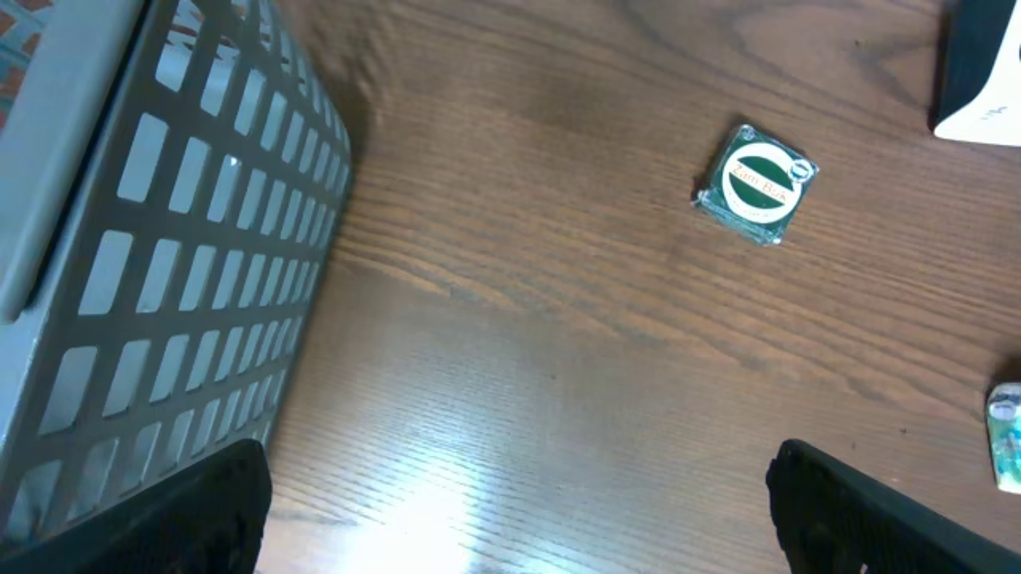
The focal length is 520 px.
> To reach the grey slatted basket at pixel 150,342 in this image, which way should the green-and-white round label go vertically?
Down
> From this view, does the green-and-white round label appear wider than 3 cm?
Yes
> In comparison to the grey slatted basket at pixel 150,342, how is the green-and-white round label placed relative to the camera: farther or closer?
Farther
> For a robot that picked up the grey slatted basket at pixel 150,342, which way would it carry it to reach the green-and-white round label, left or right in the frame?
Right
